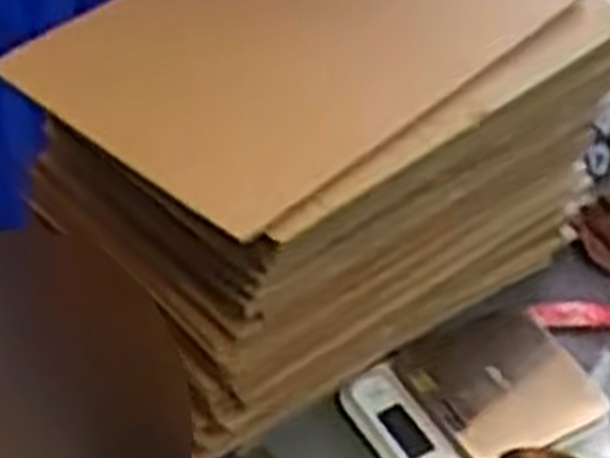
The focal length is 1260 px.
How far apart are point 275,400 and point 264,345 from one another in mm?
71

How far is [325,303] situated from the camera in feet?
3.04

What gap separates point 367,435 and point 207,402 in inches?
6.45

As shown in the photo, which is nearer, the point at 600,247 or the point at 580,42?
the point at 580,42

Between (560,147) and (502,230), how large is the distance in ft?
0.28

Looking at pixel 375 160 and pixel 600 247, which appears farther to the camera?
pixel 600 247

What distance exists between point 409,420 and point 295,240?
0.27m

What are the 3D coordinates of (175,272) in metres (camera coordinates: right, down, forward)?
(-0.094, 0.032, 0.912)

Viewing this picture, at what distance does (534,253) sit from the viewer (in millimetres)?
1182

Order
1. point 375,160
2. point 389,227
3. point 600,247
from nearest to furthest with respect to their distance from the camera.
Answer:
1. point 375,160
2. point 389,227
3. point 600,247

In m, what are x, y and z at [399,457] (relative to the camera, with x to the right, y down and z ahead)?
(0.078, 0.189, 1.035)

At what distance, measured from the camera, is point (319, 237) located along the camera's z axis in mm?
868

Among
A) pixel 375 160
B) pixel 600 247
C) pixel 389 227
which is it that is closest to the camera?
pixel 375 160

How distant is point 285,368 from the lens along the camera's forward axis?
94.9 cm

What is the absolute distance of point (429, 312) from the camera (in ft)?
3.63

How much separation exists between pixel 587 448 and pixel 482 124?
29.2 cm

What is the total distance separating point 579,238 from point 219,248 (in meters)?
0.48

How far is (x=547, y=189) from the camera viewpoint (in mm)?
1124

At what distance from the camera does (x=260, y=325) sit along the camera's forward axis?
90.9 cm

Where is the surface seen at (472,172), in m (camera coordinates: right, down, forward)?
(0.131, -0.044, 1.001)

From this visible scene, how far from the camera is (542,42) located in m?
1.00

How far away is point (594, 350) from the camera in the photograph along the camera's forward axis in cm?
116.3
